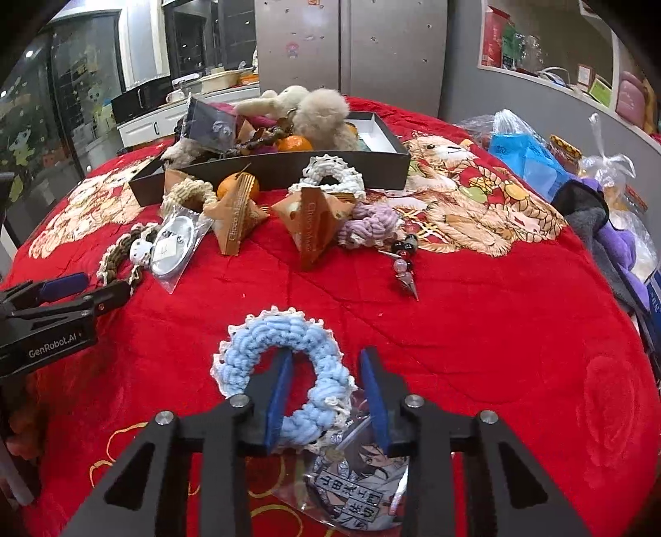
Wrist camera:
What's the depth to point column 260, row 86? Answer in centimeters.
92.2

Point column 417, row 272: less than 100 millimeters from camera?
no

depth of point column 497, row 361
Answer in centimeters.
11.7

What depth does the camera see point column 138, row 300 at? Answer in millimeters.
149

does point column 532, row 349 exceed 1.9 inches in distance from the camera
yes

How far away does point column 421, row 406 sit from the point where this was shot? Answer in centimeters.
7.2

